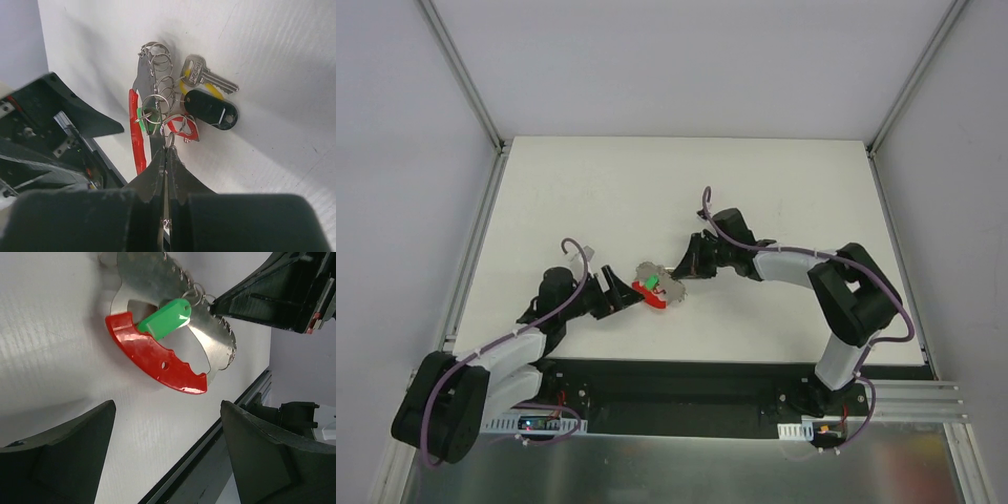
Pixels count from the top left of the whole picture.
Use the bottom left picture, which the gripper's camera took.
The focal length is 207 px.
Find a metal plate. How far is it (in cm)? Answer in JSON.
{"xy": [152, 278], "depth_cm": 14.9}
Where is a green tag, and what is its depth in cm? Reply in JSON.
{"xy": [166, 318], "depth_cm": 15.9}
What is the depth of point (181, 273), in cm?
15.9
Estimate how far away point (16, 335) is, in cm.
10.8
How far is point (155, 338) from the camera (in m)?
0.162
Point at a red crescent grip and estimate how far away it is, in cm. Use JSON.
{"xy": [152, 355], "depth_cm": 15.9}
